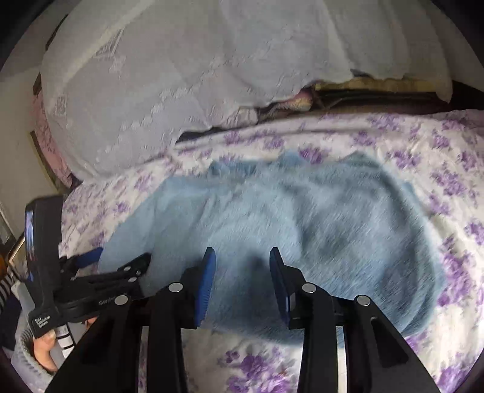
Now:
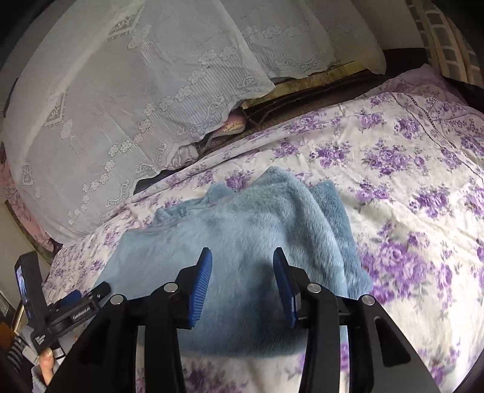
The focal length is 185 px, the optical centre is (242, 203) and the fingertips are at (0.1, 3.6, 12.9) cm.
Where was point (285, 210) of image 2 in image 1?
[379, 195]
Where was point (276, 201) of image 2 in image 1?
[370, 184]
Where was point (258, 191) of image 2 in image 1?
[349, 170]
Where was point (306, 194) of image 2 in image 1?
[401, 185]
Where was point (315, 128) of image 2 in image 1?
[394, 130]
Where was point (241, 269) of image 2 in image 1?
[335, 243]
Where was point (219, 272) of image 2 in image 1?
[310, 243]
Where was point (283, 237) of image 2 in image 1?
[381, 219]
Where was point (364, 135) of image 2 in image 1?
[433, 152]
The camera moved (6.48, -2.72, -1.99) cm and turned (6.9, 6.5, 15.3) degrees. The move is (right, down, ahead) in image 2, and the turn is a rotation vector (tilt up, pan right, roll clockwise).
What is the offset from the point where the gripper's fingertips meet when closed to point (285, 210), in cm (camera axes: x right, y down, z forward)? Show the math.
Match in image 1: (379, 195)
Lens distortion: too large to triangulate
Depth by eye ≈ 16.7 cm
Right of the camera = (x - centre x) × depth / focal length = (285 - 242) × 16.7 / 185 = 3.9 cm
Down from the camera = (y - centre y) × depth / focal length = (210 - 203) × 16.7 / 185 = 0.6 cm
From the fingertips = (right, down, depth) - fingertips = (3.9, 0.6, 16.7) - (0.1, 3.6, 12.9) = (3.8, -3.0, 3.8) cm
If I closed now, would that point be between the fingertips? no
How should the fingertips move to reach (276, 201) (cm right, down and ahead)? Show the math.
Match in image 1: (370, 184)
Lens distortion: too large to triangulate
Depth by eye ≈ 18.2 cm
Right of the camera = (x - centre x) × depth / focal length = (276 - 242) × 18.2 / 185 = 3.3 cm
Down from the camera = (y - centre y) × depth / focal length = (201 - 203) × 18.2 / 185 = -0.2 cm
From the fingertips = (right, down, depth) - fingertips = (3.3, -0.2, 18.2) - (0.1, 3.6, 12.9) = (3.2, -3.8, 5.3) cm
If I closed now, would that point be between the fingertips? no
